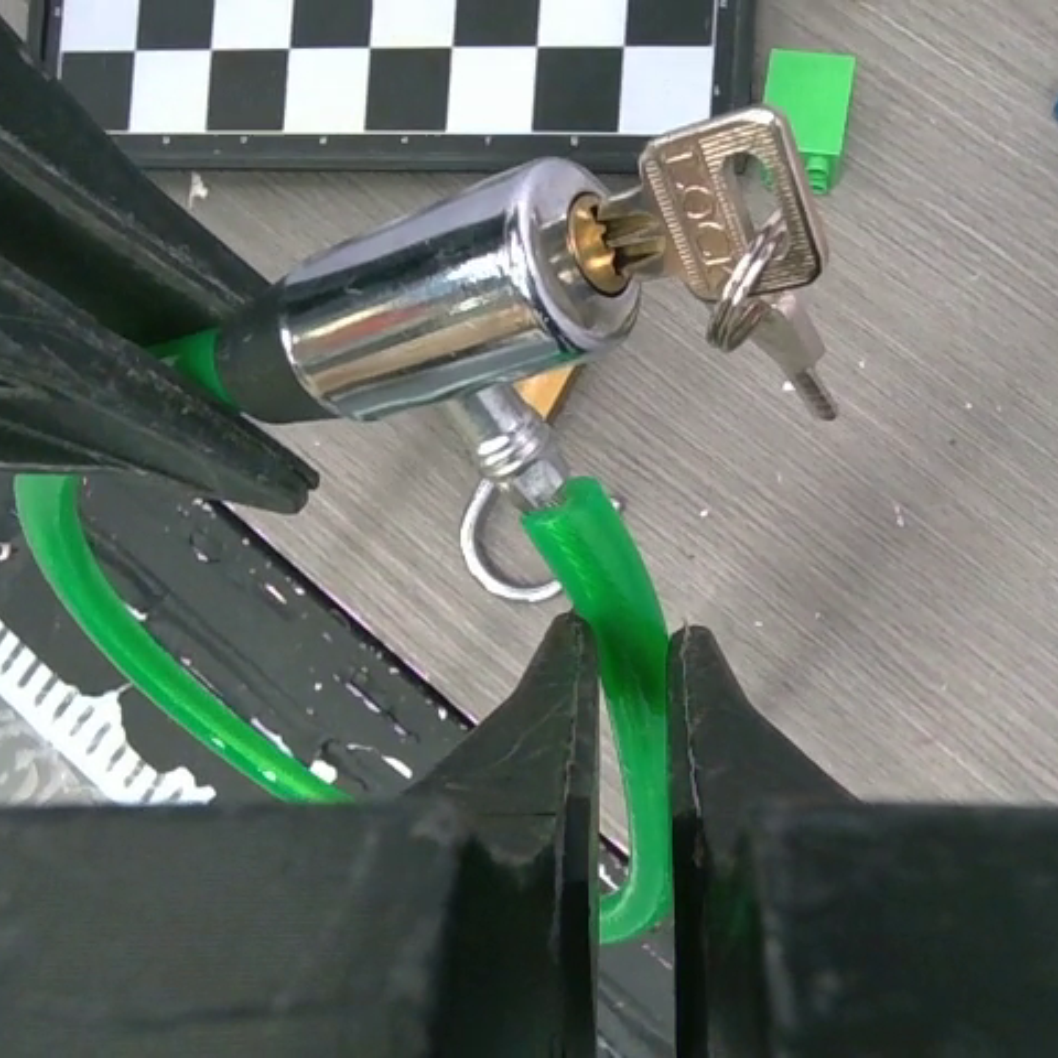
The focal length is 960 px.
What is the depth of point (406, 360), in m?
0.105
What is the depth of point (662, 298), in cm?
39.2
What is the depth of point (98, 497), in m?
0.420
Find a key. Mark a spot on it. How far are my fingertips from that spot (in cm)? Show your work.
Where the fingertips would meet: pixel (640, 640), depth ≈ 14.9 cm
Key: pixel (677, 225), depth ≈ 9.3 cm
Forward = object depth − fingertip depth = 9.3 − 14.9 = -5.6 cm
Right of the fingertips ≈ 0.5 cm
Down from the fingertips ≈ -4.7 cm
Total distance = √(forward² + right² + down²) = √((-5.6)² + 0.5² + (-4.7)²) = 7.3 cm
